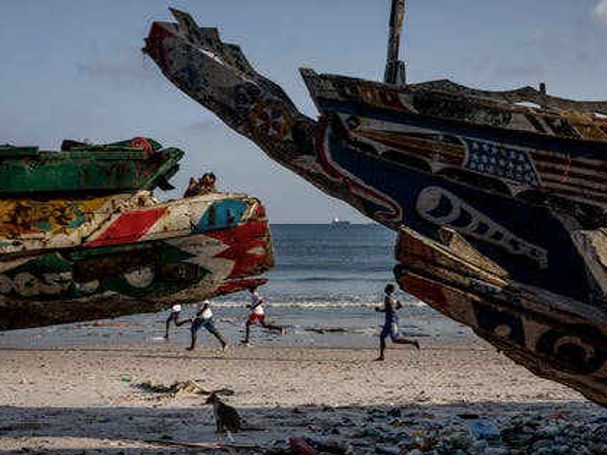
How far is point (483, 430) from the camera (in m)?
7.707
